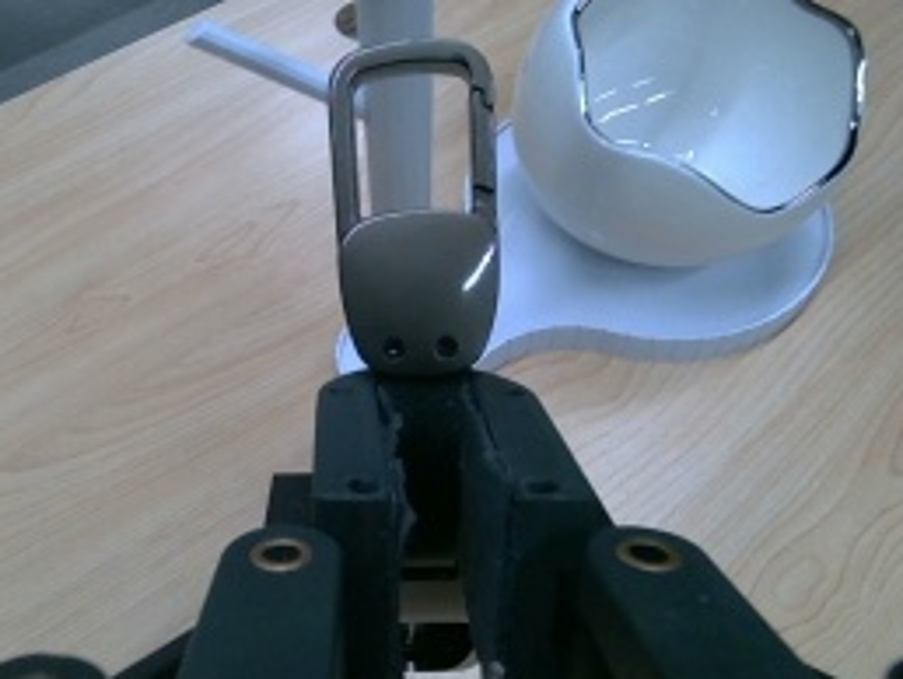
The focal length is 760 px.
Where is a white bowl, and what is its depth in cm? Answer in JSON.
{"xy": [691, 82], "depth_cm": 34.4}
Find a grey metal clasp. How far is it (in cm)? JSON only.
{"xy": [418, 257], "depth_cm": 11.5}
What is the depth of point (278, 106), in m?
0.435
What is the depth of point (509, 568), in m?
0.081
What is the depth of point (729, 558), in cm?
27.6
